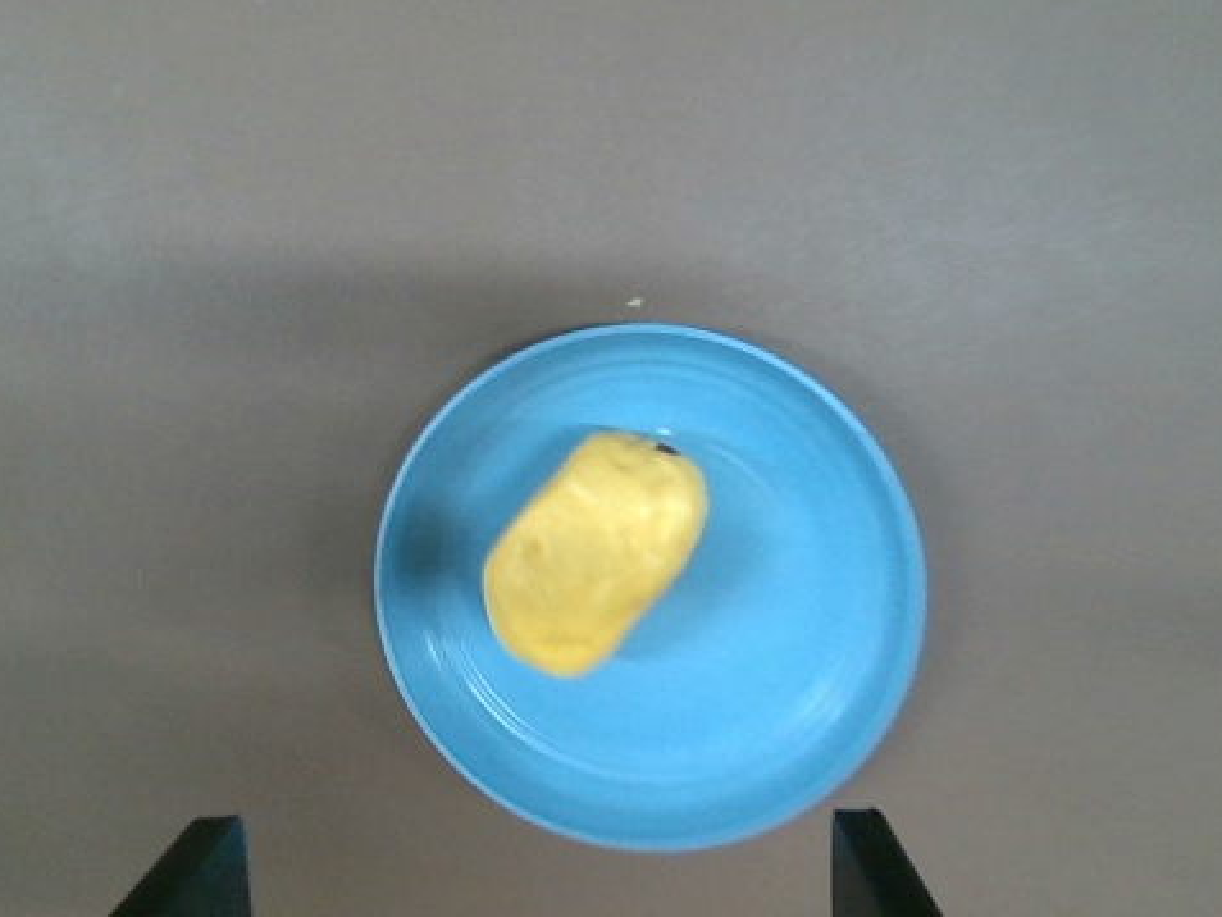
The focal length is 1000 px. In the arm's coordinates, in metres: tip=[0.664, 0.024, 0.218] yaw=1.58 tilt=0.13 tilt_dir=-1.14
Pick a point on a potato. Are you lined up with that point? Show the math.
Potato: at (603, 541)
Going straight down, the gripper lands at: (633, 557)
Error right in the picture ~ -0.010 m
Error up in the picture ~ 0.005 m
Picture right, in the arm's axes = (cos(yaw), sin(yaw)) = (cos(1.58), sin(1.58)) = (-0.009, 1.000)
Picture up, in the arm's axes = (-sin(yaw), cos(yaw)) = (-1.000, -0.009)
Move = error right * picture right + error up * picture up = -0.010 * (-0.009, 1.000) + 0.005 * (-1.000, -0.009) = (-0.005, -0.010) m
Goal = tip + move = (0.664, 0.024) + (-0.005, -0.010) = (0.659, 0.014) m
Length of the move = sqrt((-0.005)**2 + (-0.010)**2) = 0.011 m
Lined up (within 0.02 m)? 0.011 < 0.02, so yes
